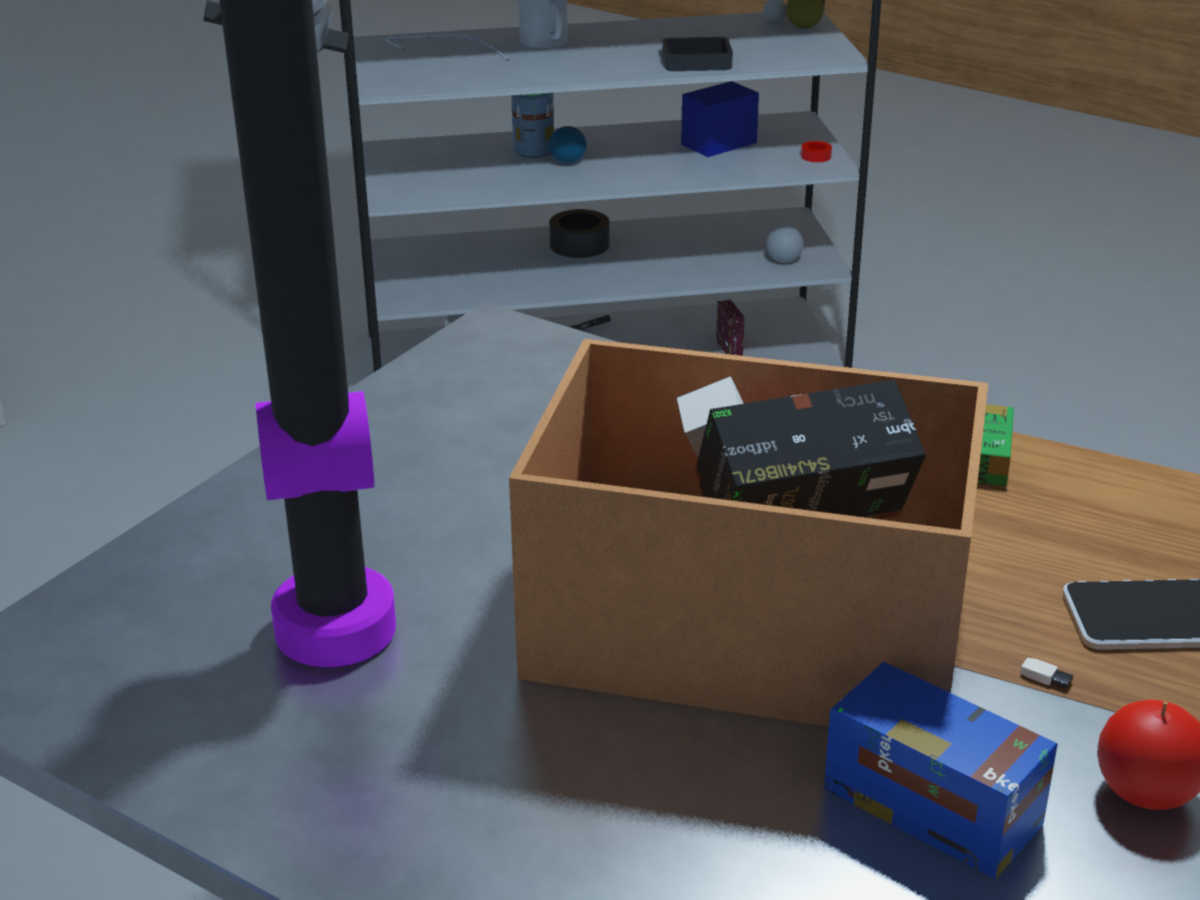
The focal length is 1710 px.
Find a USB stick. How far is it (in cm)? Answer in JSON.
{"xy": [1045, 673], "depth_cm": 120.5}
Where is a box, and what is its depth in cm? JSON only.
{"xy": [815, 452], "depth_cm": 113.1}
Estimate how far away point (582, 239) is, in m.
3.124
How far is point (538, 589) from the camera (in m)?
1.172
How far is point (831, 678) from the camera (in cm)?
115.0
